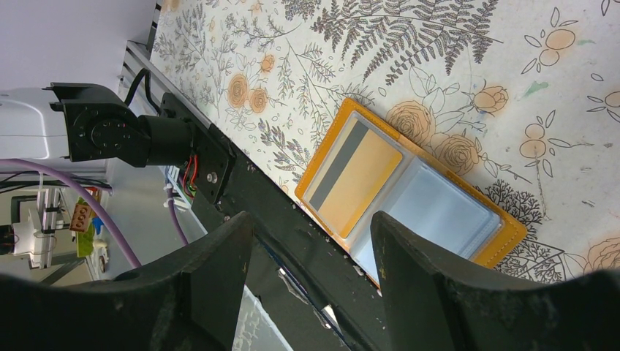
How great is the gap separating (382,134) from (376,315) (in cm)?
14.3

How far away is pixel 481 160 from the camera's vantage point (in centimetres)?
20.0

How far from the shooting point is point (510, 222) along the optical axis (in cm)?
18.2

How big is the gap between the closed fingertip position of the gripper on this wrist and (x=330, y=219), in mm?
120

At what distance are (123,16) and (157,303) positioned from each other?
26.38 inches

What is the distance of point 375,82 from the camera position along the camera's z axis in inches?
9.77

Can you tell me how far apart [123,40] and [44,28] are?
11.3cm

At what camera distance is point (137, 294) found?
0.178 feet

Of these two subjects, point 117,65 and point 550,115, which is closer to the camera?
point 550,115

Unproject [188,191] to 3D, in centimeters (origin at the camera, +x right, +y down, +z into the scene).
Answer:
(-17.3, 1.7, 43.8)

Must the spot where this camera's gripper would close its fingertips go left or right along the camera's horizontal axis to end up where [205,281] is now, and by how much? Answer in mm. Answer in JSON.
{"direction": "left", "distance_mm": 28}

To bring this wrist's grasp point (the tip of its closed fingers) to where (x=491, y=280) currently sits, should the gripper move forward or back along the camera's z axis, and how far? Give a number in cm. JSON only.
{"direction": "back", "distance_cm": 8.2}

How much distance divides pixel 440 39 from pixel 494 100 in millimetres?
57

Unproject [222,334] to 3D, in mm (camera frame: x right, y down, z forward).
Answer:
(-29, 50, 101)

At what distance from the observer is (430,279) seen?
7.4 centimetres

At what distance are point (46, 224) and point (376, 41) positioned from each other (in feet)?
4.13

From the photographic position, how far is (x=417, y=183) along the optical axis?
21.6 centimetres

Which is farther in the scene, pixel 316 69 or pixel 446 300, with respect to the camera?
pixel 316 69

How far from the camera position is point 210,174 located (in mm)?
382

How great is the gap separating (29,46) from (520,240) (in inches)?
27.93

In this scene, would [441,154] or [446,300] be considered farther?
[441,154]

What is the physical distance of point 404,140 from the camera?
0.23 m

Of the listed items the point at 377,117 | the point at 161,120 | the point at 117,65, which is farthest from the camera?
the point at 117,65

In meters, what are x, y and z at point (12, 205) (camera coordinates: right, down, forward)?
(-1.056, 0.094, 1.098)

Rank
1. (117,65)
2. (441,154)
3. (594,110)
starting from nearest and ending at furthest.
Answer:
(594,110) → (441,154) → (117,65)

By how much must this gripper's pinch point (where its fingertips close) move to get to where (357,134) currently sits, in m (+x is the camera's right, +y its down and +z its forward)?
(0.035, -0.053, 0.098)

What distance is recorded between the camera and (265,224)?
0.34m
